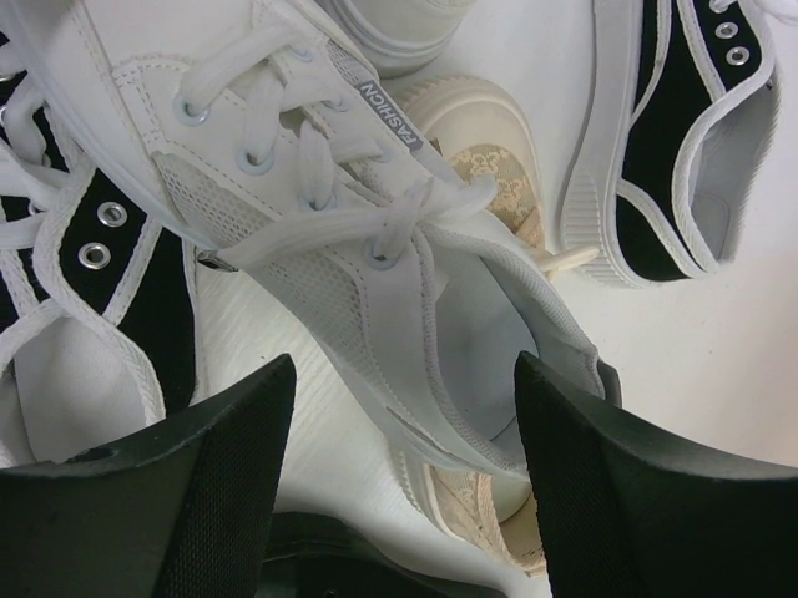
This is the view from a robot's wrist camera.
For the white sneaker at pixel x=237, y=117 to reach the black-trimmed white shoe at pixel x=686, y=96, which depth direction relative to the camera is needed: farther or closer?
a: farther
b: closer
a

left or right: which way should the black-trimmed white shoe move to be centred horizontally in the shot?
a: right
b: left
b

To reach the white sneaker, does the black-trimmed white shoe need to go left or right, judging by the image?
a: right
b: left
b

